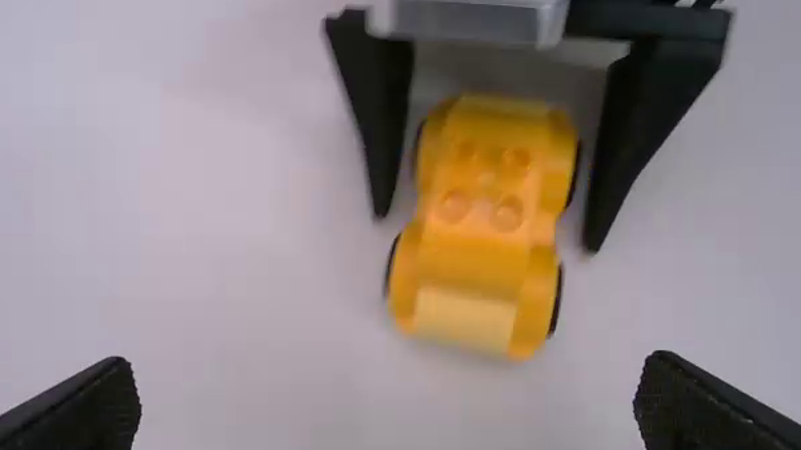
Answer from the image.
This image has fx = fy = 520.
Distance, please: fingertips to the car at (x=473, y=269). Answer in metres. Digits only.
0.08
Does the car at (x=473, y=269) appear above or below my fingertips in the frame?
above
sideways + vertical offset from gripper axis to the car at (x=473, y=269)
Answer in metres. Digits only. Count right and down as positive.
0.03, 0.02
